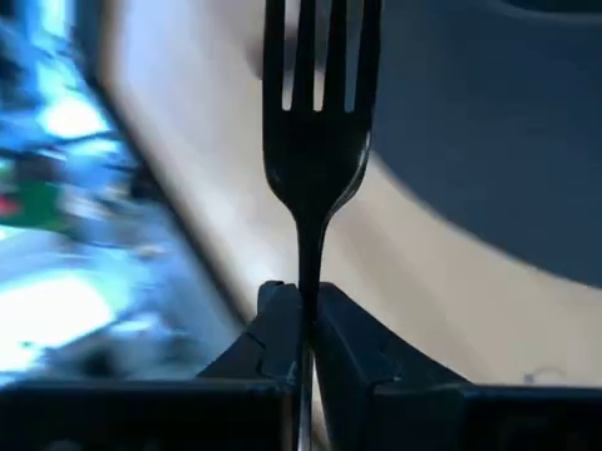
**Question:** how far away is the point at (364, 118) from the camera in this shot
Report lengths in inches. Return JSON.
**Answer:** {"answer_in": 3.8}

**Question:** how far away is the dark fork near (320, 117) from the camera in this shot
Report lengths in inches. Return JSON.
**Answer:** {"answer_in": 3.8}

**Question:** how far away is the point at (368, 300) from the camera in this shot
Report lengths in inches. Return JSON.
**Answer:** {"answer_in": 12.7}

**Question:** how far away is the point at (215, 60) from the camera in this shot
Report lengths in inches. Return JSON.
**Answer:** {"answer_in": 14.3}

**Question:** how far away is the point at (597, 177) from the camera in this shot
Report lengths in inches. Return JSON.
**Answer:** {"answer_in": 7.4}

